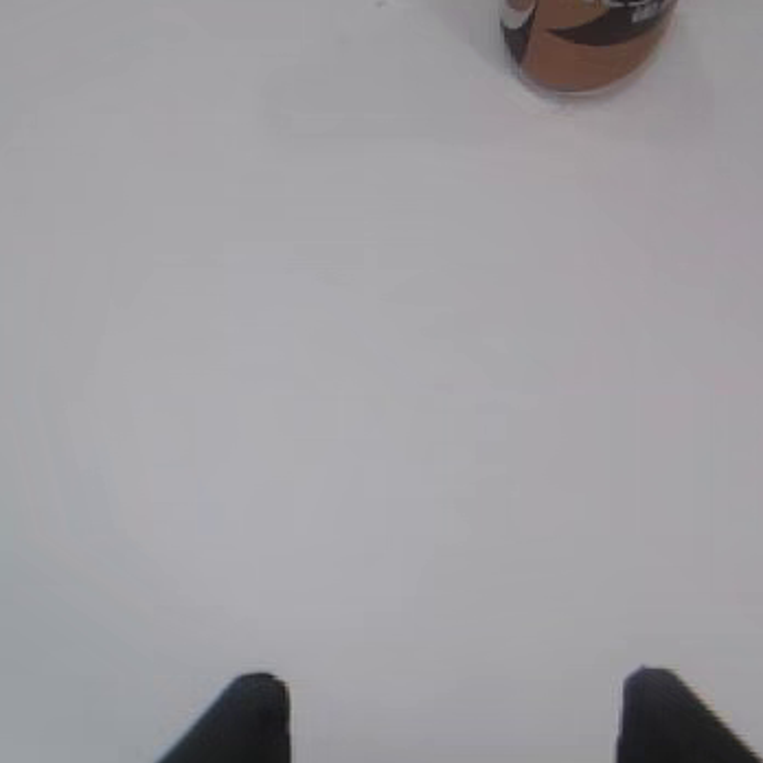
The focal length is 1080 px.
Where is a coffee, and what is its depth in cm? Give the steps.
Location: (593, 12)
Edge pixels: (503, 35), (663, 35)
Span in pixels = 663 − 503 = 160 px
Physical span ≈ 5.3 cm
Distance = focal length × physical span ÷ span in pixels = 1080 × 5.3 ÷ 160 = 35.8 cm
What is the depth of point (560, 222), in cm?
36.9
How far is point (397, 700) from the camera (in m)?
0.335
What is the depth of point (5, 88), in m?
0.370
